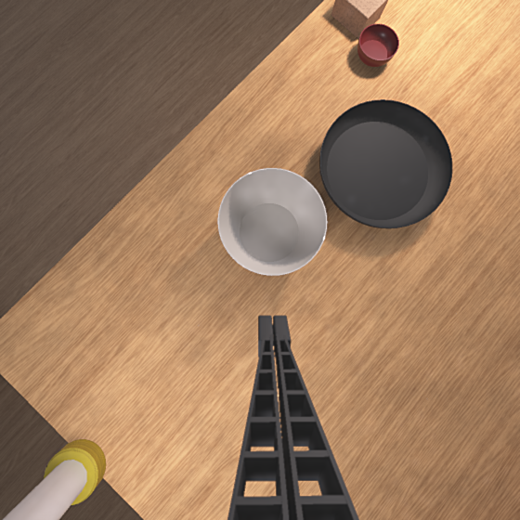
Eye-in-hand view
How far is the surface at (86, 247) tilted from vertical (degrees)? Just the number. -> 90
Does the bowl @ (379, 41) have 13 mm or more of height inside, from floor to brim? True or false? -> True.
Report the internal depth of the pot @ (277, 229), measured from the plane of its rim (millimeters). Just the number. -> 82
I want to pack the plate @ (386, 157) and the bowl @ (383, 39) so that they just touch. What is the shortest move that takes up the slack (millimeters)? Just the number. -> 91
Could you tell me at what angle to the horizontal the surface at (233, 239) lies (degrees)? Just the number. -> 69
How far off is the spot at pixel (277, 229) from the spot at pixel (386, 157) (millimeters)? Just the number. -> 265
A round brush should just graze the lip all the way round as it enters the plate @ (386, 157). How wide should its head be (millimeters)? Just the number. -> 247
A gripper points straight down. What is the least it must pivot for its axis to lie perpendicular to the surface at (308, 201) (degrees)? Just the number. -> 76
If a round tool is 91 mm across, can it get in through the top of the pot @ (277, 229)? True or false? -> True.
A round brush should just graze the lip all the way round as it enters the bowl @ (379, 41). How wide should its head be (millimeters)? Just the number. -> 77
